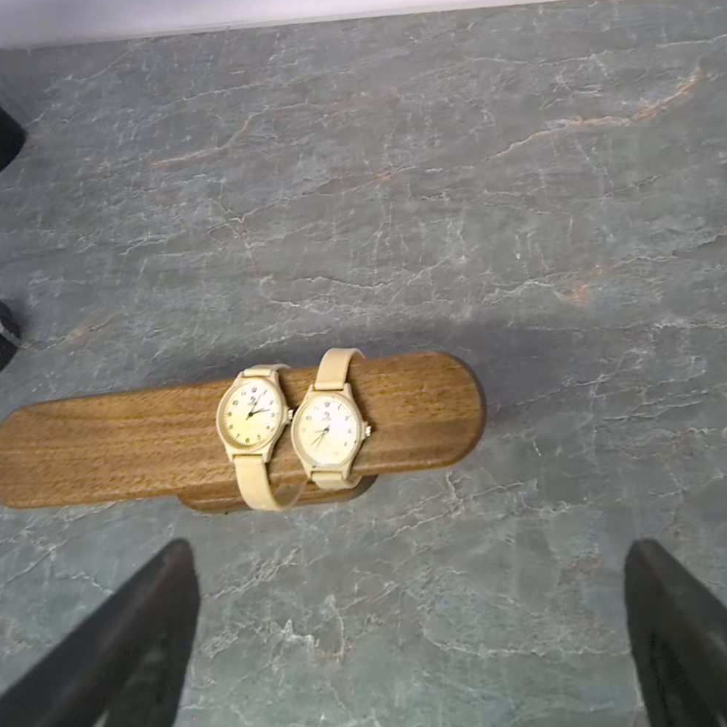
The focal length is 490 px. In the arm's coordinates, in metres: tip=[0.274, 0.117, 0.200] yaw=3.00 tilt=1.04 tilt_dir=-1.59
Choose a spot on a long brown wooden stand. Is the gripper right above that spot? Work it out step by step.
Long brown wooden stand: at (126, 445)
Spot straight below the gripper: (485, 608)
Offset right in the picture: about -0.163 m
Offset up in the picture: about 0.061 m
Picture right, in the arm's axes = (cos(yaw), sin(yaw)) = (cos(3.00), sin(3.00)) = (-0.990, 0.141)
Picture up, in the arm's axes = (-sin(yaw), cos(yaw)) = (-0.141, -0.990)
Move = offset right * picture right + offset up * picture up = -0.163 * (-0.990, 0.141) + 0.061 * (-0.141, -0.990) = (0.153, -0.083) m
Goal = tip + move = (0.274, 0.117) + (0.153, -0.083) = (0.427, 0.034) m
Length of the move = sqrt(0.153^2 + (-0.083)^2) = 0.174 m
Lined up (within 0.02 m)? 0.174 >= 0.02, so no
